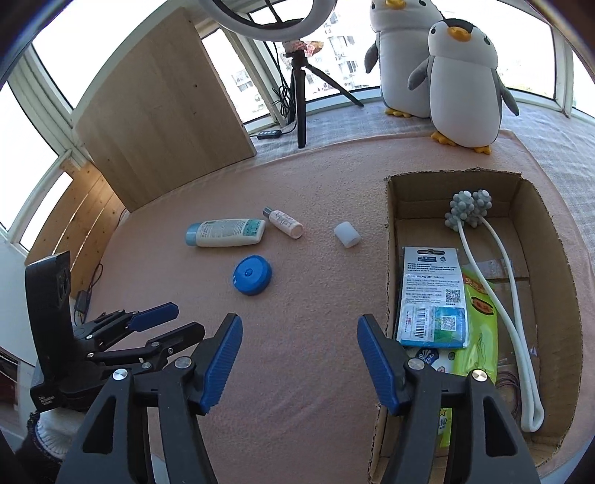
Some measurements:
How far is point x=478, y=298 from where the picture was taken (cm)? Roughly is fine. roughly 15 cm
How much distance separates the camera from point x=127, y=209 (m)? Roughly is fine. roughly 0.64 m
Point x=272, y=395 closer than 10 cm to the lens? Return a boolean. false
